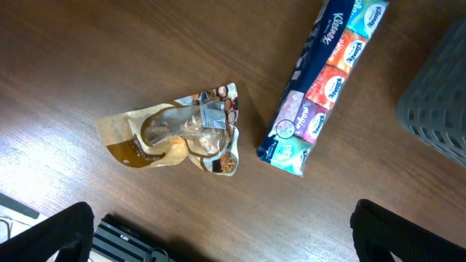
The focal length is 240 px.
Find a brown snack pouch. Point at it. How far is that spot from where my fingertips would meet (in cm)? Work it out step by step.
Where the fingertips would meet: pixel (231, 215), depth ≈ 9.5 cm
Brown snack pouch: pixel (165, 132), depth ≈ 36.1 cm
Forward = object depth − fingertip depth = 36.1 − 9.5 = 26.6 cm
Right of the fingertips ≈ -10.3 cm
Down from the fingertips ≈ -3.3 cm
Distance = √(forward² + right² + down²) = √(26.6² + (-10.3)² + (-3.3)²) = 28.7 cm
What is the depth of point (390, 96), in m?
0.382
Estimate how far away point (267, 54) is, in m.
0.375
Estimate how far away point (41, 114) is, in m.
0.392
